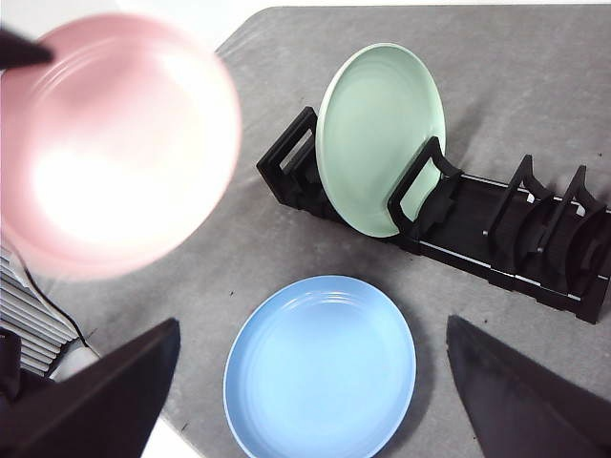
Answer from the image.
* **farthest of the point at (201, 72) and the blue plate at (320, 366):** the blue plate at (320, 366)
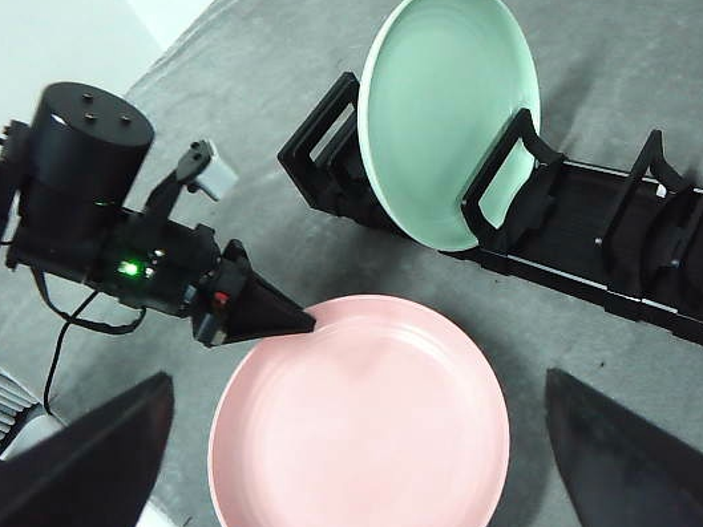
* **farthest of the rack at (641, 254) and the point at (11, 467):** the rack at (641, 254)
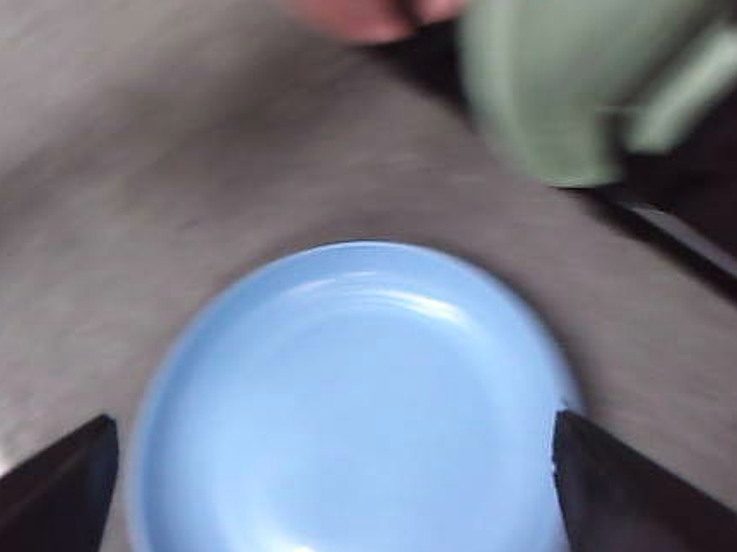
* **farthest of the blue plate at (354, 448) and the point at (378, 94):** the point at (378, 94)
